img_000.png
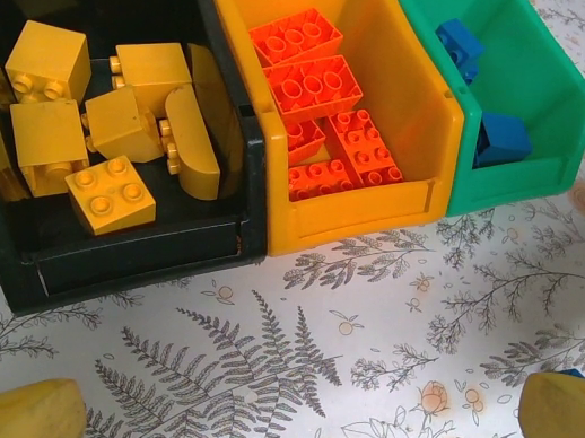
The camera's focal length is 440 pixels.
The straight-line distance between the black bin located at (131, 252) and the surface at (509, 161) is twenty-eight centimetres.
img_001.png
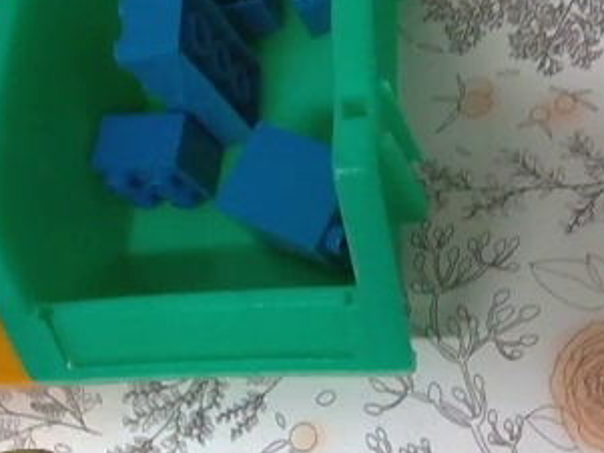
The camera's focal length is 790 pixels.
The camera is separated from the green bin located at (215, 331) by twenty-three centimetres.
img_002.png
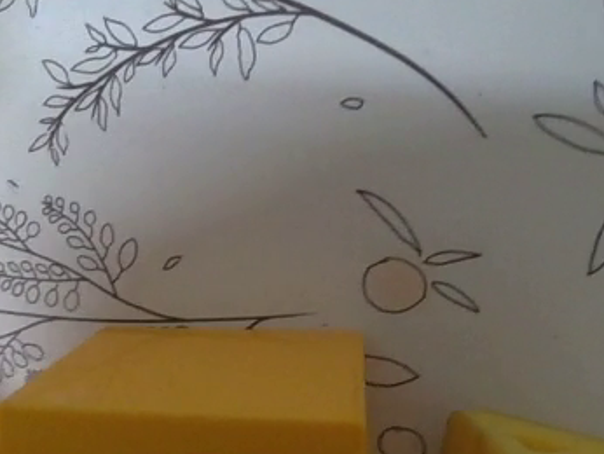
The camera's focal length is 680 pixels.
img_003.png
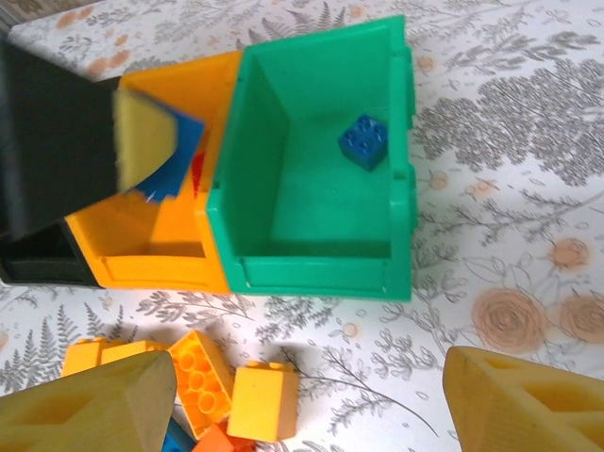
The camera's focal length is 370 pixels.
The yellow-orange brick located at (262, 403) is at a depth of twenty-two centimetres.
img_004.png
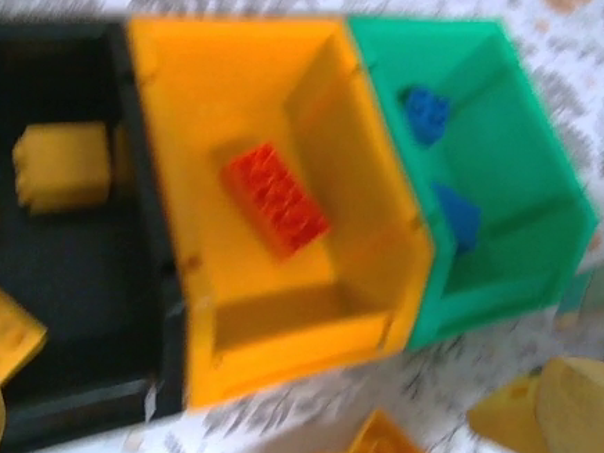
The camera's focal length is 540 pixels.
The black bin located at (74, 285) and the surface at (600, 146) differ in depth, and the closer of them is the black bin located at (74, 285).
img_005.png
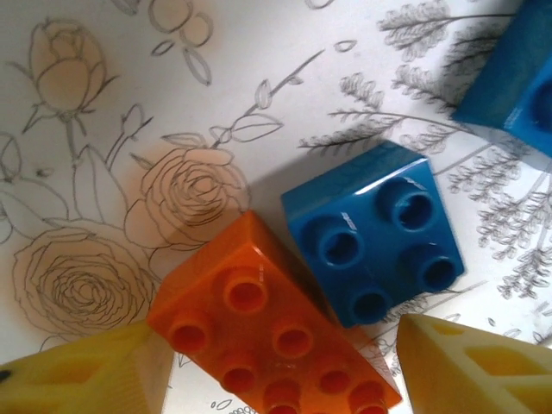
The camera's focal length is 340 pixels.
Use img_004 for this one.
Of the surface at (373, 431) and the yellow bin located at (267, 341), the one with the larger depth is the surface at (373, 431).
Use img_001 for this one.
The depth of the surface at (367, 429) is twenty-four centimetres.
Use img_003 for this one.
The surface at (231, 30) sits forty-three centimetres from the camera.
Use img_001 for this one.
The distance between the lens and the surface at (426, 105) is twenty-seven centimetres.
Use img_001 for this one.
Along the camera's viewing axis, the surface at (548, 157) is twenty-five centimetres out.
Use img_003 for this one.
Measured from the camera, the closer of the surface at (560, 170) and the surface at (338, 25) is the surface at (560, 170).
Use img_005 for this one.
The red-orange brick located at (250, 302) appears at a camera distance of seven centimetres.
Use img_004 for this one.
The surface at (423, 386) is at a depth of thirty-three centimetres.
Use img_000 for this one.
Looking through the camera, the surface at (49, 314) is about twenty-two centimetres away.
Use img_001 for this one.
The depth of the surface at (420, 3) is twenty-nine centimetres.
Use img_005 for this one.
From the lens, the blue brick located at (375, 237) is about seven centimetres away.
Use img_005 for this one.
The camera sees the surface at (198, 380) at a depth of eleven centimetres.
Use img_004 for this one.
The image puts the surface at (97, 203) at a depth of twenty-eight centimetres.
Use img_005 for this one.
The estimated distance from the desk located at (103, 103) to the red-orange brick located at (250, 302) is six centimetres.
